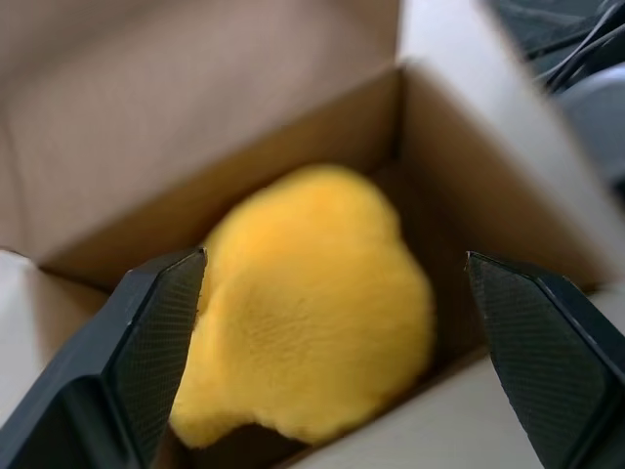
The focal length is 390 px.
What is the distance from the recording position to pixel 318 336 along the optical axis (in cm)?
10.7

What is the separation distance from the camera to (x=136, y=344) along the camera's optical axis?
62 millimetres

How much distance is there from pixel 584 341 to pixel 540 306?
1.1 centimetres

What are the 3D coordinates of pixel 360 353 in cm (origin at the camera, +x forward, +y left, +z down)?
(10.5, -1.4, 3.2)

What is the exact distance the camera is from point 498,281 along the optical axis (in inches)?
3.49

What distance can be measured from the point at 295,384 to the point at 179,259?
48 mm

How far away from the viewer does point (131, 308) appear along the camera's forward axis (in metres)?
0.065

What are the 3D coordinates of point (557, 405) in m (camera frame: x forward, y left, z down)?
(0.067, -0.044, 0.030)

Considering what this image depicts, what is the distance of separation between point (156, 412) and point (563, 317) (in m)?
0.076

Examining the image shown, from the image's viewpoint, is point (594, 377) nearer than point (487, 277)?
Yes

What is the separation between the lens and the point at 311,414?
0.105 meters

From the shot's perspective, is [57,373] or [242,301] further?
[242,301]

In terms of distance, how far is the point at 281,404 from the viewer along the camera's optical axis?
4.19 inches

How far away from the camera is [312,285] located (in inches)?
4.40

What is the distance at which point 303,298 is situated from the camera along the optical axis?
0.111 meters

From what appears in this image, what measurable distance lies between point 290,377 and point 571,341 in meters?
0.069

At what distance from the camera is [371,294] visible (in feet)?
0.360

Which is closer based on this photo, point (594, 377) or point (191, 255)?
point (594, 377)

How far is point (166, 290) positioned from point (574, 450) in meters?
0.078

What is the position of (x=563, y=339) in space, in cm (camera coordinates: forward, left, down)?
(6.5, -4.4, 1.8)

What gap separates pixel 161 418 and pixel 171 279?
2.7cm
